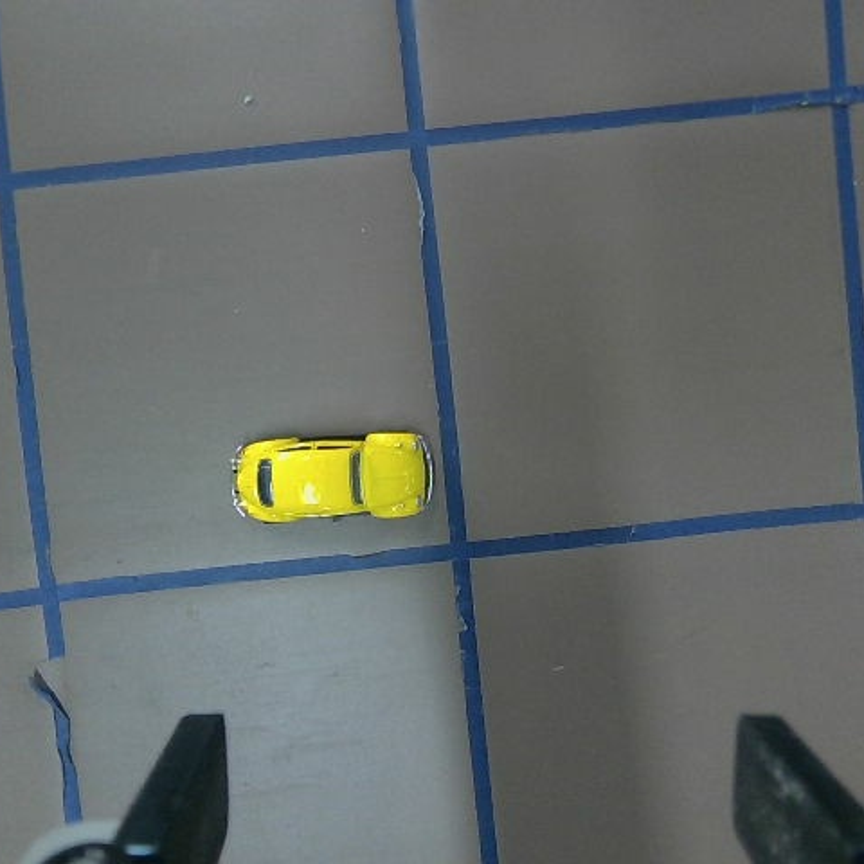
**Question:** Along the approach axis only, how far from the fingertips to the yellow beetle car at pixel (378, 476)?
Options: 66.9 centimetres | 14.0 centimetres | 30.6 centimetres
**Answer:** 30.6 centimetres

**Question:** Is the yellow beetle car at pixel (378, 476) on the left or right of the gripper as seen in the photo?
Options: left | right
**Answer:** left

